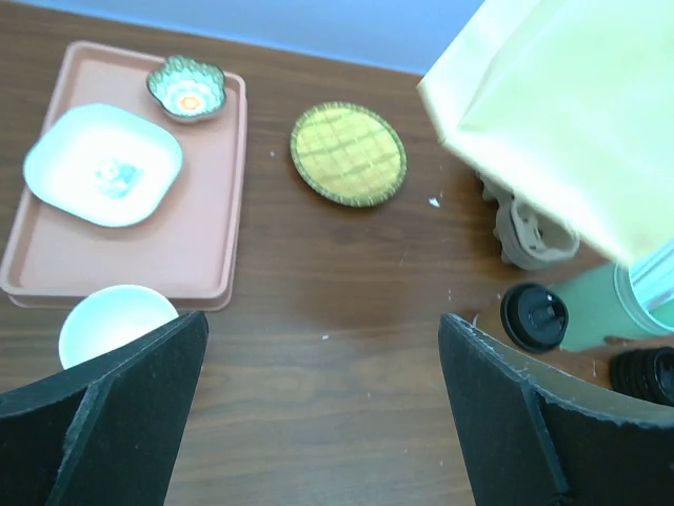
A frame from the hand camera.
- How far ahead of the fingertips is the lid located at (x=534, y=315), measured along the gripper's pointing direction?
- 19.2 cm
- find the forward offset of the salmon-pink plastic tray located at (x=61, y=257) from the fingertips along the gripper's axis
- 21.9 cm
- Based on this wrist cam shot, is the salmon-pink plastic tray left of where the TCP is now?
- yes
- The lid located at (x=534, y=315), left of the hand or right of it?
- right
